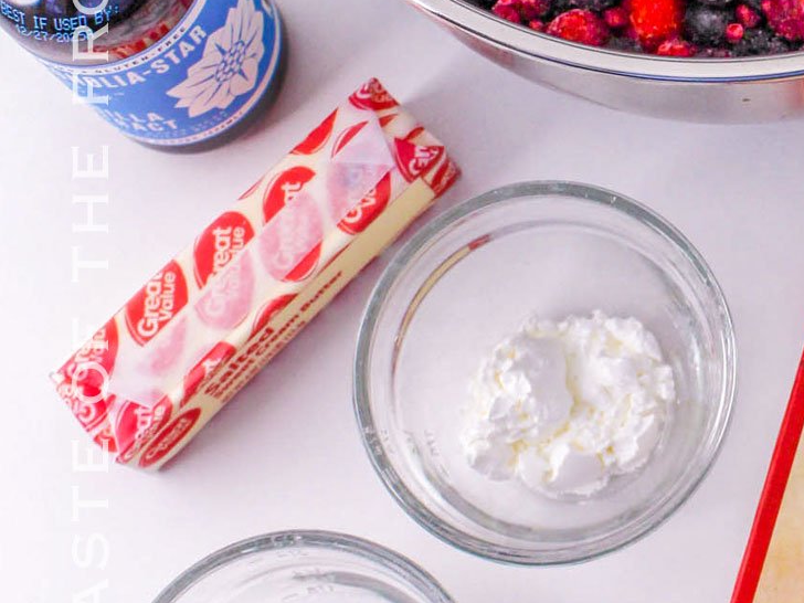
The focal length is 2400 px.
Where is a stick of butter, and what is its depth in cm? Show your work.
Position in the image: (255, 278)
Opposite edges: (88, 433), (414, 123)
Span in pixels = √((414 - 88)² + (433 - 123)²) = 450 px
Actual span ≈ 10.6 cm
Depth = focal length × actual span / span in pixels = 2400 × 10.6 / 450 = 56.5 cm
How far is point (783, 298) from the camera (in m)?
0.575
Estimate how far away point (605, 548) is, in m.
0.548
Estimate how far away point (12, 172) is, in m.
0.597
